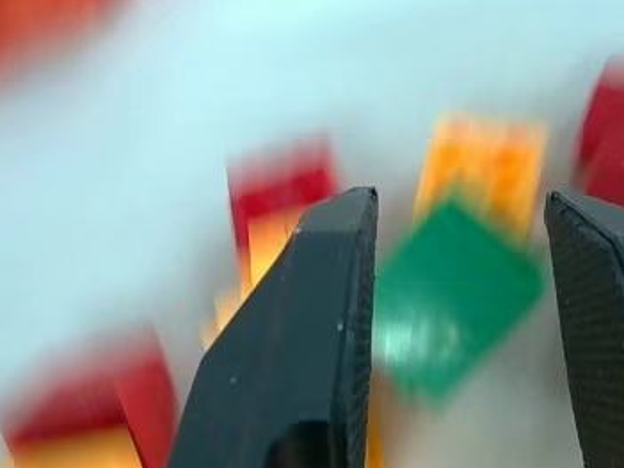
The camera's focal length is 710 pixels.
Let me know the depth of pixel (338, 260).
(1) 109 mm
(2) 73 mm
2

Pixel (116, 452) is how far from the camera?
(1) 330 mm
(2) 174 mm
2

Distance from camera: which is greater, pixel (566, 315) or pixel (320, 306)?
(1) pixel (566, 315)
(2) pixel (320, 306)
1

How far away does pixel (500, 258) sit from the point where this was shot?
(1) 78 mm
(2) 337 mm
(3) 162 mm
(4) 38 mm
3

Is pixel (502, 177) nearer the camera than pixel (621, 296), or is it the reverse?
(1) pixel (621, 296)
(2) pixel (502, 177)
1

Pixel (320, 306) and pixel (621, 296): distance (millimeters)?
30 mm.

